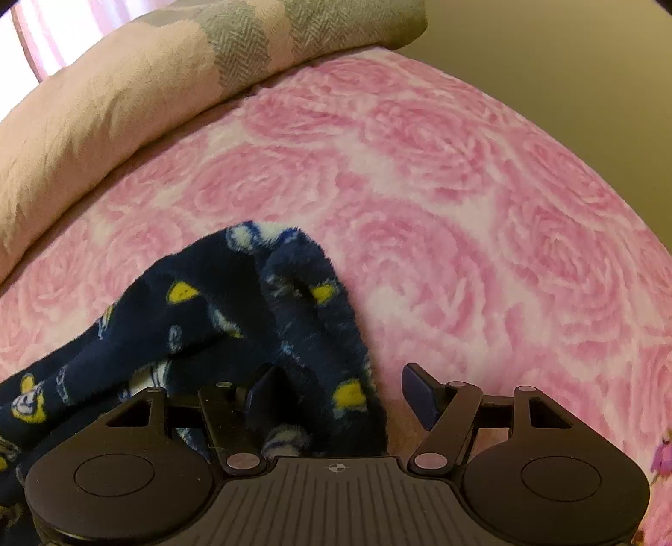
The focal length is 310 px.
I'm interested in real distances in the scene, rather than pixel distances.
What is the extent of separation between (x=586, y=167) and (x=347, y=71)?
0.972ft

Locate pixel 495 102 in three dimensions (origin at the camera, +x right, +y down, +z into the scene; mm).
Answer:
(183, -199, 297)

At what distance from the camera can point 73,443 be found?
1.85 inches

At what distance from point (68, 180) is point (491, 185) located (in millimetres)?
401

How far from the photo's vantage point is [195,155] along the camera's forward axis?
0.287m

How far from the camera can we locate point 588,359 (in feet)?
0.499

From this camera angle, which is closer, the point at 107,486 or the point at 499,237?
the point at 107,486

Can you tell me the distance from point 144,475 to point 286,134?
0.294 meters

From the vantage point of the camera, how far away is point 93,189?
28.1cm

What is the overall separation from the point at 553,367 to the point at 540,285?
0.184 feet

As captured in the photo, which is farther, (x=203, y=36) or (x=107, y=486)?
(x=203, y=36)

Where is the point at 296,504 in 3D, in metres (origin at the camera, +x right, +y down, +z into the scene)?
(-0.007, 0.039, 0.044)

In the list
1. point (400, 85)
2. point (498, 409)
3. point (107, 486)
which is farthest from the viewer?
point (400, 85)

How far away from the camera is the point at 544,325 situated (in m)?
0.168

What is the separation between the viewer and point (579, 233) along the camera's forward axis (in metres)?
0.199

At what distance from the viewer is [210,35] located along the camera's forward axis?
0.842 ft

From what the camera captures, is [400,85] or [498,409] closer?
[498,409]

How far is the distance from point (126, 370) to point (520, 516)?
17.5cm

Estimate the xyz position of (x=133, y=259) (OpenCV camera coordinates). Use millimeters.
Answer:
(-166, -14, 227)

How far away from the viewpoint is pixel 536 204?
0.216 meters

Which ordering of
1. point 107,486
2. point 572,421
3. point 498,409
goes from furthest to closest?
point 498,409 > point 572,421 > point 107,486

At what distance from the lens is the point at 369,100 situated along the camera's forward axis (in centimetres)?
30.2

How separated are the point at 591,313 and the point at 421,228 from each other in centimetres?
13.8
